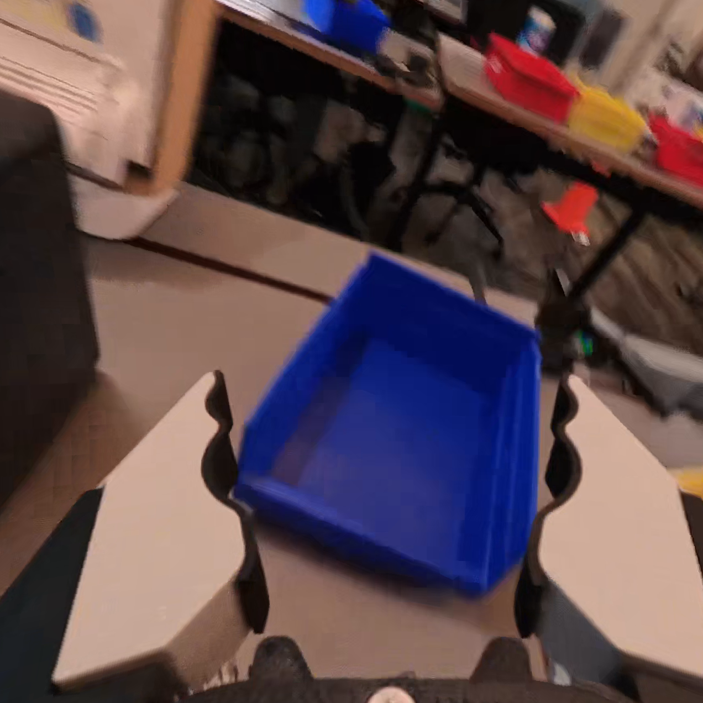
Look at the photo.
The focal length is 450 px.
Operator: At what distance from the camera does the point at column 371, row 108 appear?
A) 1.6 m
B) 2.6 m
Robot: A
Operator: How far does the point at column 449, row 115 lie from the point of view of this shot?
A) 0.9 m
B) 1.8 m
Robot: B
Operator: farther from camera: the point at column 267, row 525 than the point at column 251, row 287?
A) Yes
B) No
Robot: B
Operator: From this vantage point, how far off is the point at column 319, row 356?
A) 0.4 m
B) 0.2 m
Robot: A
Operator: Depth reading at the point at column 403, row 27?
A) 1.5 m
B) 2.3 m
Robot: B
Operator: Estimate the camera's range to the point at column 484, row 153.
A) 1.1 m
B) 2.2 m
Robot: B
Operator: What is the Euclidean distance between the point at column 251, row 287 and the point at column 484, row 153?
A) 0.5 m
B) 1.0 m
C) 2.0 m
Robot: C
